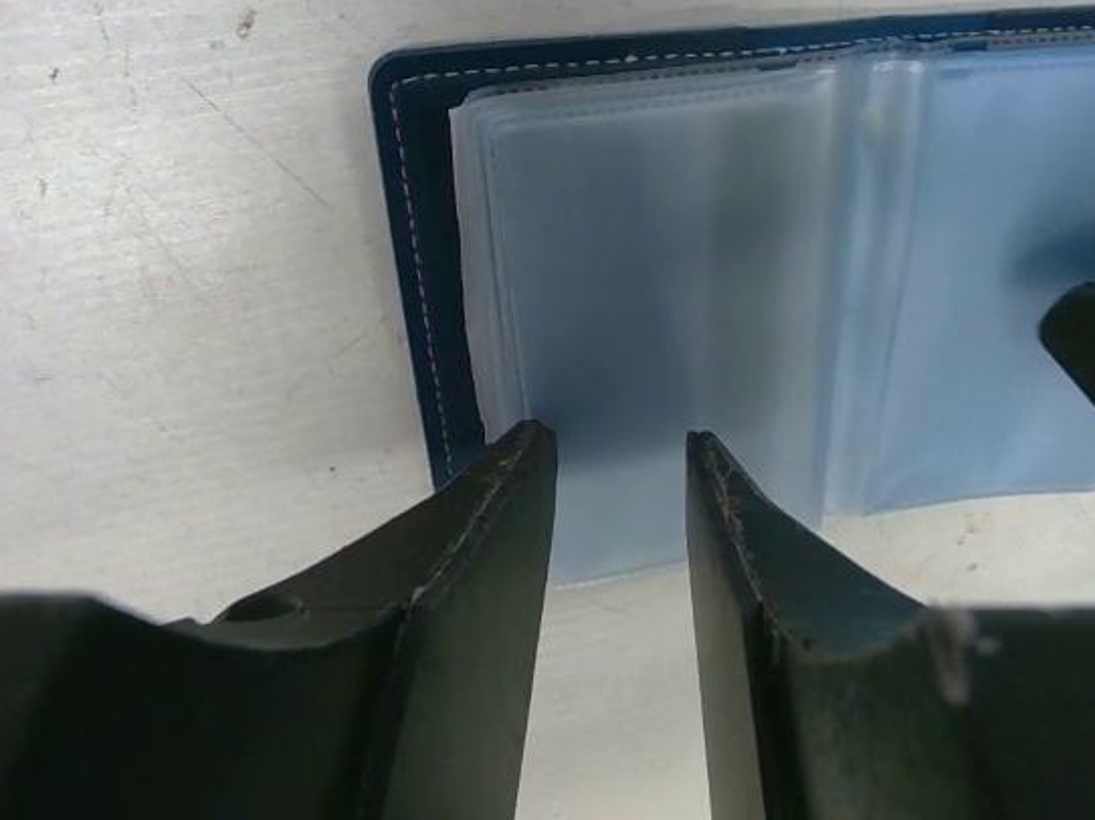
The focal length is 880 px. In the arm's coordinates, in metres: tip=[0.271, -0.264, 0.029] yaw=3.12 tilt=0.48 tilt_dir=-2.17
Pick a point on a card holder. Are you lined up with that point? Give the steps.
Card holder: pixel (778, 235)
Where the gripper would land: (601, 410)
Offset right in the image: about 0.032 m
Offset up in the image: about 0.031 m
Image right, in the arm's axes = (cos(yaw), sin(yaw)) = (cos(3.12), sin(3.12)) = (-1.000, 0.022)
Image up, in the arm's axes = (-sin(yaw), cos(yaw)) = (-0.022, -1.000)
Move = offset right * image right + offset up * image up = 0.032 * (-1.000, 0.022) + 0.031 * (-0.022, -1.000) = (-0.033, -0.030) m
Goal = tip + move = (0.271, -0.264) + (-0.033, -0.030) = (0.238, -0.294) m
Length of the move = sqrt((-0.033)^2 + (-0.030)^2) = 0.045 m
Lined up (within 0.02 m)? 0.045 >= 0.02, so no
